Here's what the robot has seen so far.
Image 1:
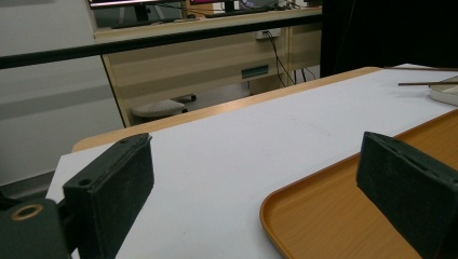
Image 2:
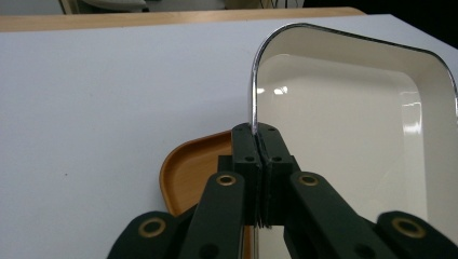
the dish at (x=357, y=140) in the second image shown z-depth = 17 cm
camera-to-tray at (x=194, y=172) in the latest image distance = 18 cm
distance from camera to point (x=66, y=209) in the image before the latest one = 6 cm
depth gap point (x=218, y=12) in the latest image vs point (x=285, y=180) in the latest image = 38 cm
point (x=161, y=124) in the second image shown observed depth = 22 cm
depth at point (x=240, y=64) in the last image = 31 cm
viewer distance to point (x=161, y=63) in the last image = 28 cm
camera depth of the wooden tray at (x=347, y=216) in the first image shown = 21 cm
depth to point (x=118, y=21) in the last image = 37 cm
